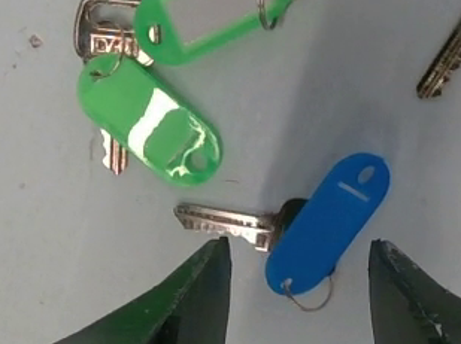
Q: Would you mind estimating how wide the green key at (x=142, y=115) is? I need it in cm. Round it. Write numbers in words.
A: Two centimetres
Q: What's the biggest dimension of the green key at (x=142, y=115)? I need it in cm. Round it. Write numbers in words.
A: Five centimetres
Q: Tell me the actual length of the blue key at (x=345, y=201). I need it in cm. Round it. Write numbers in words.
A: Five centimetres
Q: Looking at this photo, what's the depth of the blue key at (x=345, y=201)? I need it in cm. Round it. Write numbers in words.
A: Sixteen centimetres
